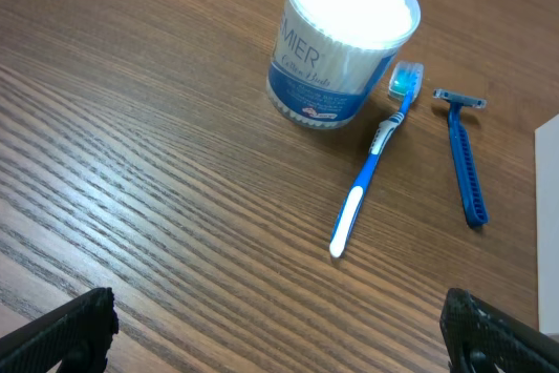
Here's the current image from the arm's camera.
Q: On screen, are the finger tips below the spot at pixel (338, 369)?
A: no
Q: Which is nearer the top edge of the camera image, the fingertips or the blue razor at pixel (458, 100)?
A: the blue razor at pixel (458, 100)
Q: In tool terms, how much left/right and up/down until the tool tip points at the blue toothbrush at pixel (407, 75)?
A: 10.5 cm to the right, then 3.0 cm up
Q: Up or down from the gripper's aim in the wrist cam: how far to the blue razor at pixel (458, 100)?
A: 1.3 cm up
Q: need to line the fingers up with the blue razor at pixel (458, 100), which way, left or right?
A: right
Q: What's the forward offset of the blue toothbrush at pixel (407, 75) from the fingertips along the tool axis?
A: around 22.3 cm
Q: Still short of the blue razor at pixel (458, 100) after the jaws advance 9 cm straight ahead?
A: yes
